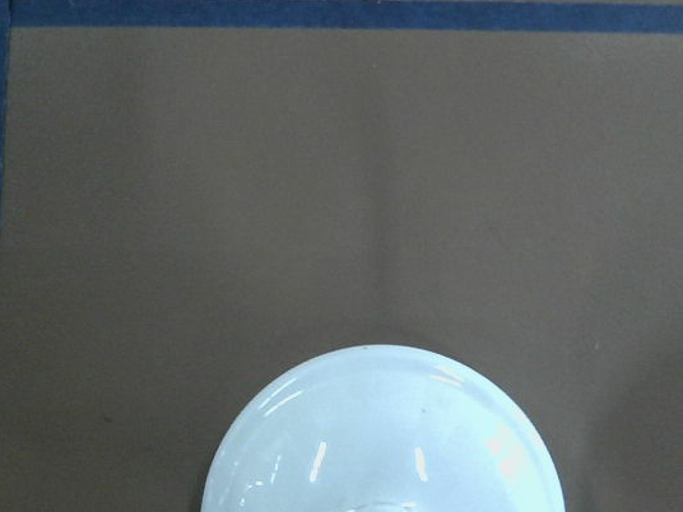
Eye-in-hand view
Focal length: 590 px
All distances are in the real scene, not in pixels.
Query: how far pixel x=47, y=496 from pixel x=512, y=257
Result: Best guess: 7 in.
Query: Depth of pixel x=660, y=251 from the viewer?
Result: The depth is 7 in.
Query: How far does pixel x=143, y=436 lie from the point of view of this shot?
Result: About 8 in.
